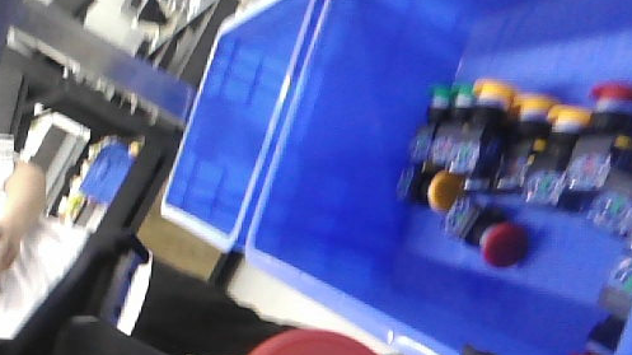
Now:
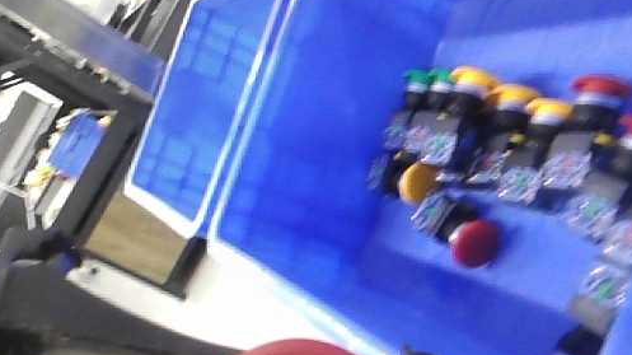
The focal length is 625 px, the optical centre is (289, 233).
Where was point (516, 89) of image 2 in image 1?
[537, 101]
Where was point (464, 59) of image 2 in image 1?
[485, 73]
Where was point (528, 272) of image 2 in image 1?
[556, 272]
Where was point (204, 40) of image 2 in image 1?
[231, 67]
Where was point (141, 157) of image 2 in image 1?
[174, 177]
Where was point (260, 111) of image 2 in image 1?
[291, 130]
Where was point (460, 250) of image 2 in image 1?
[490, 251]
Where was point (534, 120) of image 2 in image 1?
[555, 129]
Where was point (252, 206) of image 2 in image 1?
[285, 219]
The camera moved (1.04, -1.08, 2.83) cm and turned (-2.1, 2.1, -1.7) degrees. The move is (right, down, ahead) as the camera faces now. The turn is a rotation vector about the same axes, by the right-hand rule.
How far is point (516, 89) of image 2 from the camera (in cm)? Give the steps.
In image 1: (537, 101)
Lens distortion: small
Corrected for the turn = (537, 101) rotated by (2.1, -2.1, 1.7) degrees = (517, 86)
Parallax in y = 86 − 89 = -3 px, too small to triangulate
Estimated depth ≈ 48.2 cm
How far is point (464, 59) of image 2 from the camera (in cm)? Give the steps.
In image 1: (485, 73)
Lens distortion: small
Corrected for the turn = (485, 73) rotated by (2.1, -2.1, 1.7) degrees = (467, 56)
Parallax in x = 467 − 464 = 3 px, too small to triangulate
Estimated depth ≈ 59.1 cm
